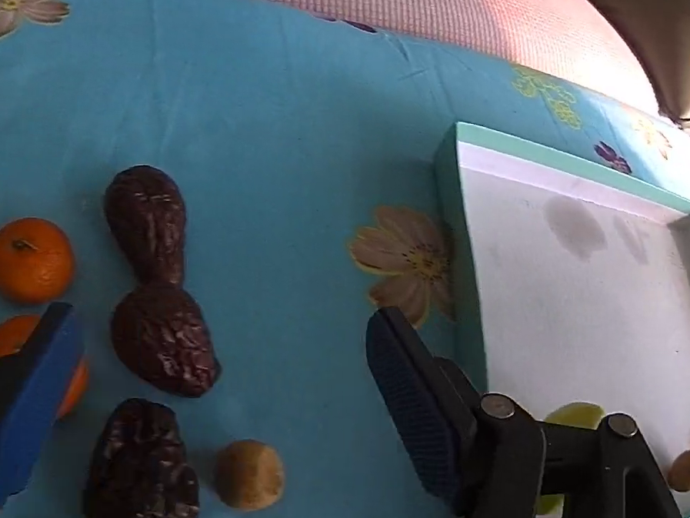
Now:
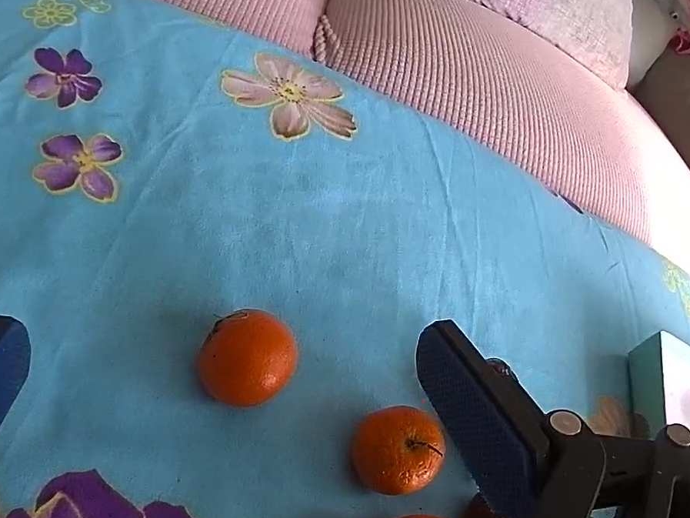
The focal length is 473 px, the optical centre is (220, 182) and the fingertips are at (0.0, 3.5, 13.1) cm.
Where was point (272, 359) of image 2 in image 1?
out of view
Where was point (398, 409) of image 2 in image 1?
[17, 220]
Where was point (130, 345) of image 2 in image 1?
out of view
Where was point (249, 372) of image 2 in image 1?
out of view
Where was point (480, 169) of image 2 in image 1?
[207, 11]
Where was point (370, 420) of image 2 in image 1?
out of view
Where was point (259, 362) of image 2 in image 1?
out of view
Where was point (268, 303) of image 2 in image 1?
out of view
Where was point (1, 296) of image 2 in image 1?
out of view
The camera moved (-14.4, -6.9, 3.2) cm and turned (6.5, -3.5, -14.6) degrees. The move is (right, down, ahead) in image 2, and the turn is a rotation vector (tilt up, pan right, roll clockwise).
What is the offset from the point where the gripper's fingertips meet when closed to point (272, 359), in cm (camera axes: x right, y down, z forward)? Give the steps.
Match in image 1: out of view, so can't triangulate
Depth by eye ≈ 15.0 cm
Right of the camera ≈ 1.8 cm
Down from the camera ≈ 5.9 cm
From the fingertips = (right, down, depth) - fingertips = (1.8, 5.9, 15.0) - (0.0, 3.5, 13.1) = (1.8, 2.4, 1.9) cm
Between the fingers? no
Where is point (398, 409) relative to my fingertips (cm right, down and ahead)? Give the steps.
Match in image 1: (17, 220)
Lens distortion: too large to triangulate
Depth by eye ≈ 15.5 cm
Right of the camera ≈ 6.7 cm
Down from the camera ≈ 8.6 cm
From the fingertips = (right, down, depth) - fingertips = (6.7, 8.6, 15.5) - (0.0, 3.5, 13.1) = (6.7, 5.1, 2.4) cm
Between the fingers? no
